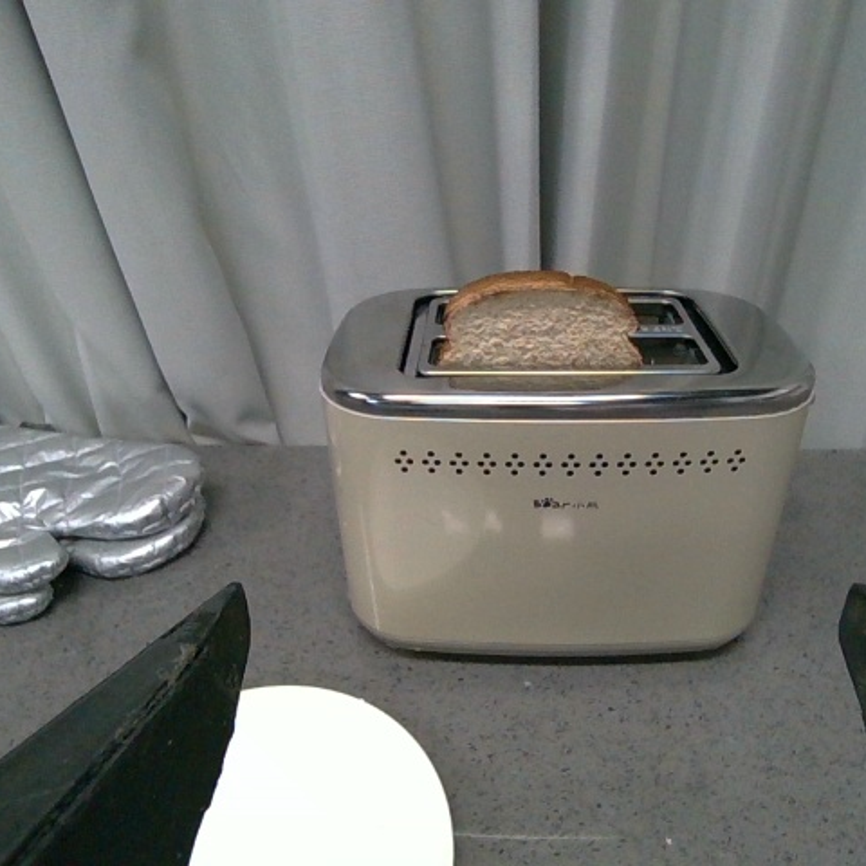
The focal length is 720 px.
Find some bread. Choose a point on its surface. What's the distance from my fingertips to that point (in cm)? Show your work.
Where the fingertips would meet: at (528, 602), depth ~ 10.0 cm
Bread: at (542, 322), depth ~ 34.8 cm
Forward = object depth - fingertip depth = 34.8 - 10.0 = 24.8 cm
Right of the fingertips ~ 2.6 cm
Down from the fingertips ~ -8.0 cm
Distance = sqrt(forward**2 + right**2 + down**2) = sqrt(24.8**2 + 2.6**2 + (-8.0)**2) = 26.2 cm
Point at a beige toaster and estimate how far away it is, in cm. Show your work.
Position in the image: (563, 513)
Edges: (332, 472), (790, 475)
Apparent span = sqrt((790 - 332)**2 + (475 - 472)**2) = 458 px
True span ~ 23.5 cm
Depth = focal length * true span / apparent span = 720 * 23.5 / 458 = 36.9 cm
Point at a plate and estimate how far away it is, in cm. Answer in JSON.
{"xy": [329, 785], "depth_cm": 36.1}
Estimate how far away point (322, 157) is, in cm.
50.5
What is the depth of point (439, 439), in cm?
34.4
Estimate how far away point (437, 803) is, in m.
0.340
